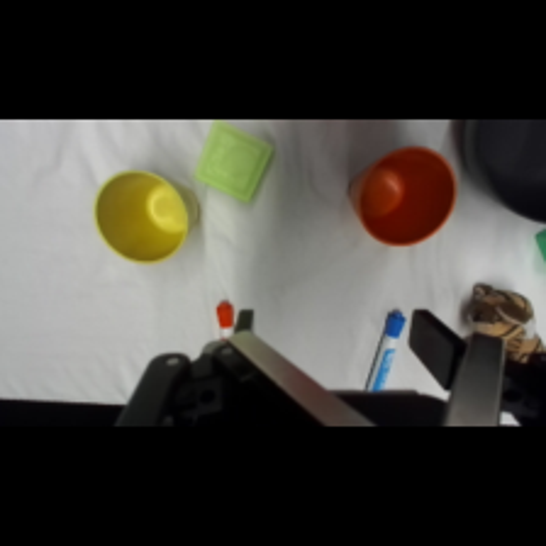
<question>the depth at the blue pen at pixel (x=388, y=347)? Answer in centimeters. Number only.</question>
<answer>36.8</answer>
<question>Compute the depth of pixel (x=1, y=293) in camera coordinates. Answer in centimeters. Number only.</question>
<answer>36.0</answer>
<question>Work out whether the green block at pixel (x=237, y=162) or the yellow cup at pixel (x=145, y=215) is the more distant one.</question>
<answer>yellow cup</answer>
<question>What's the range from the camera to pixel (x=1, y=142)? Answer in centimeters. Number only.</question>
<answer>30.8</answer>
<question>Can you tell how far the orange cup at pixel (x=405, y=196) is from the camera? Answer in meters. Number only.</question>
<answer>0.309</answer>
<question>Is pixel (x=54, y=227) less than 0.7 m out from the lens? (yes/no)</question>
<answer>yes</answer>
